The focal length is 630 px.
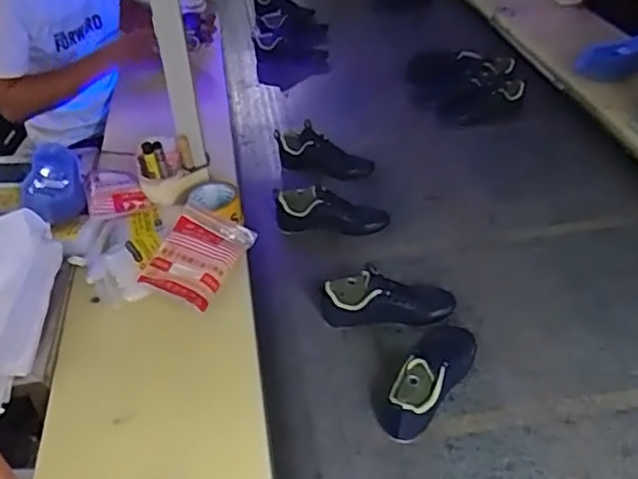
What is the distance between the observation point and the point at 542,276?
992 millimetres

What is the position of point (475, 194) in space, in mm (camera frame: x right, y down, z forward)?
(292, -84, 1185)

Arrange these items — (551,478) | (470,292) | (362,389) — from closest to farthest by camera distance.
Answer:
1. (551,478)
2. (362,389)
3. (470,292)

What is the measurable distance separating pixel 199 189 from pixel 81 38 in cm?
67.5

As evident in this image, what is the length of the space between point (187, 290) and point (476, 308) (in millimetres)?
424

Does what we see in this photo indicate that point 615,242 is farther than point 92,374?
Yes

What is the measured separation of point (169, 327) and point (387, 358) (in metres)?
0.30

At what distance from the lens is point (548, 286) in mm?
976

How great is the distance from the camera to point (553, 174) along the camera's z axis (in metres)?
1.20

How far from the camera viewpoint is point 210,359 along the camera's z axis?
82.0cm

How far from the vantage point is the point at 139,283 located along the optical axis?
0.91 m

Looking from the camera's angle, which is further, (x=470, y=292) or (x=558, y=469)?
(x=470, y=292)

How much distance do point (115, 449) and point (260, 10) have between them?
1.50m

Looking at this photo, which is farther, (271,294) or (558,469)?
(271,294)

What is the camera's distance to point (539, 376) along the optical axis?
847 millimetres

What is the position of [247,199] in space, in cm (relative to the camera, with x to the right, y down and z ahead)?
(-13.3, -7.5, 116.4)

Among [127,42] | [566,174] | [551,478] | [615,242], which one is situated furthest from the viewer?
[127,42]

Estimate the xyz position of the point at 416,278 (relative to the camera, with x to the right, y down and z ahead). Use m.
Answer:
(0.152, 0.061, 0.990)

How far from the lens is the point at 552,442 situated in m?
0.78

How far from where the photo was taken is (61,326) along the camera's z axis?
2.872 feet

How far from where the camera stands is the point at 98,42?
1458 millimetres

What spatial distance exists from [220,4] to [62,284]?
1341mm

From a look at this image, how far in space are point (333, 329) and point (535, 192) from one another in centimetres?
50.5
